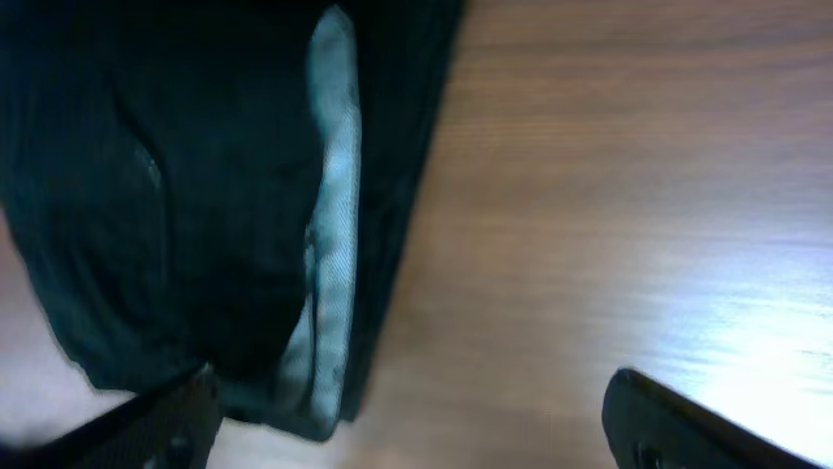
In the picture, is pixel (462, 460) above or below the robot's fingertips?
Below.
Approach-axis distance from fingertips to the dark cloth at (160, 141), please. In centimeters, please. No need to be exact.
20 centimeters.
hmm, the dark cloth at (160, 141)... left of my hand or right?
Left.
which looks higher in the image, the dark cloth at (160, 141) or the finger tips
The dark cloth at (160, 141).
